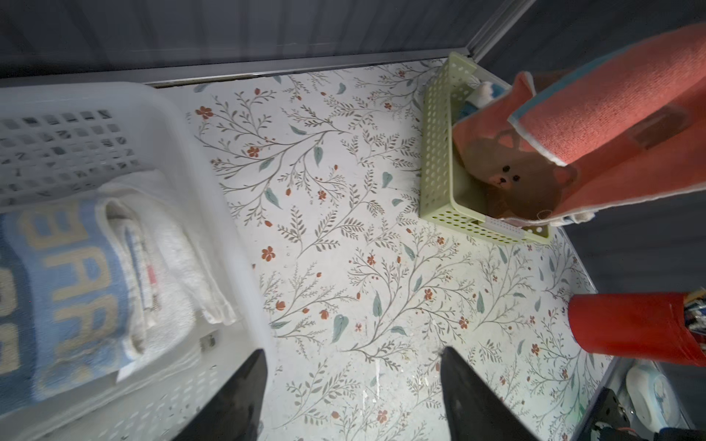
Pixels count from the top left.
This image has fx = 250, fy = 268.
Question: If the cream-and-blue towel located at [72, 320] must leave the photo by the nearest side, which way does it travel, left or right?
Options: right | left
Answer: left

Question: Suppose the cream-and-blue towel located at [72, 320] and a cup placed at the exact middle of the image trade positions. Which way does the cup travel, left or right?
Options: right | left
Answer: left

